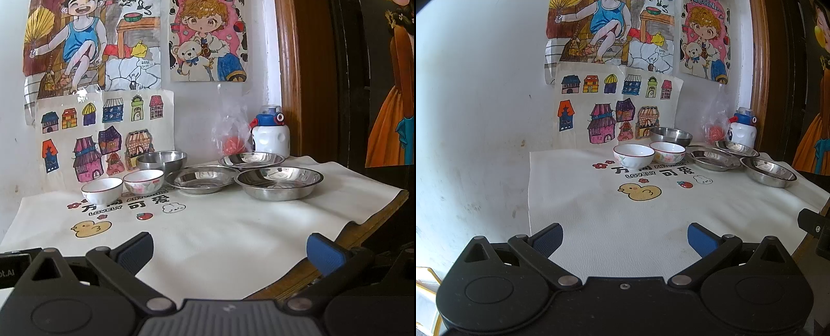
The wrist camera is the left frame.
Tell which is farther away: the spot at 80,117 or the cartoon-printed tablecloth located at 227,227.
The spot at 80,117 is more distant.
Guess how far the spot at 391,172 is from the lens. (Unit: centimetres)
Depth: 80.7 cm.
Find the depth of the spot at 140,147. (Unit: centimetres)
The depth is 61.9 cm.
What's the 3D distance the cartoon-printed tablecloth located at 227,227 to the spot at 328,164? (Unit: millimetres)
Estimated: 385 mm.
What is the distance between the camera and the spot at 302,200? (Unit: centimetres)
It's 37.1 cm away.
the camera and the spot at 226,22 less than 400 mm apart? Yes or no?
no
